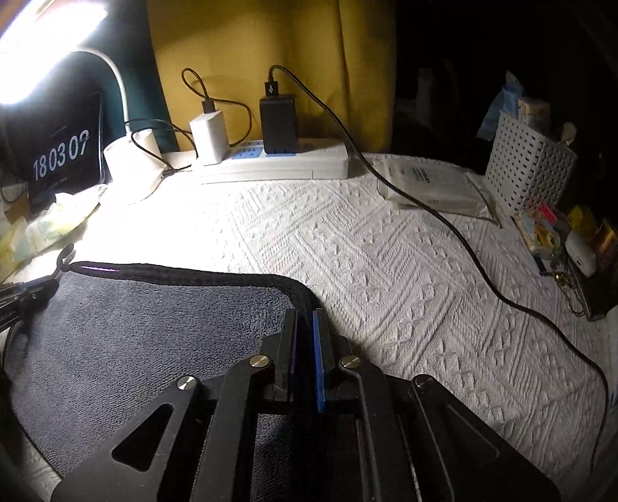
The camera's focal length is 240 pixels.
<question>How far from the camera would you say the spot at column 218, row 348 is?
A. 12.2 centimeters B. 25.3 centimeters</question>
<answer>A. 12.2 centimeters</answer>
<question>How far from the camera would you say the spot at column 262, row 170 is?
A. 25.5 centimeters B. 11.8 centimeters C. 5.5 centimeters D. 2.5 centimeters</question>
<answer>A. 25.5 centimeters</answer>
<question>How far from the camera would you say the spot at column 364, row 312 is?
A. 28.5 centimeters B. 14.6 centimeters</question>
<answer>B. 14.6 centimeters</answer>
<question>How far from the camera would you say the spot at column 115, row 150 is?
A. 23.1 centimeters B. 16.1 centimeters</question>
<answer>A. 23.1 centimeters</answer>
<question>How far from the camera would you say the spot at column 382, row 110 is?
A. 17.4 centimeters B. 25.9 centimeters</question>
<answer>B. 25.9 centimeters</answer>
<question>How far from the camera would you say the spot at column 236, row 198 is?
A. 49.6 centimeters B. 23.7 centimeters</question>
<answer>B. 23.7 centimeters</answer>
